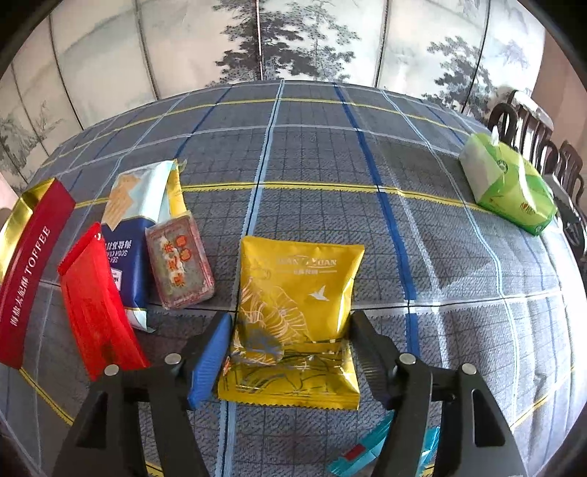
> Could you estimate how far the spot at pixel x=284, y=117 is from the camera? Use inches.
Estimated at 10.1 in.
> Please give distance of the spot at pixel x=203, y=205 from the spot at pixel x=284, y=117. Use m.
I'd say 0.174 m.
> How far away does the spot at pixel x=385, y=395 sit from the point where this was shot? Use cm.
The camera is 6.2 cm from the spot at pixel x=385, y=395.
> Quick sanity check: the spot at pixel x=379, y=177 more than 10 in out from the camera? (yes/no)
no
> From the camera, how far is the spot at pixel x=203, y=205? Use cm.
Somewhere near 17.2 cm.
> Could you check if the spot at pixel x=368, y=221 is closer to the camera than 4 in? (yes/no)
no
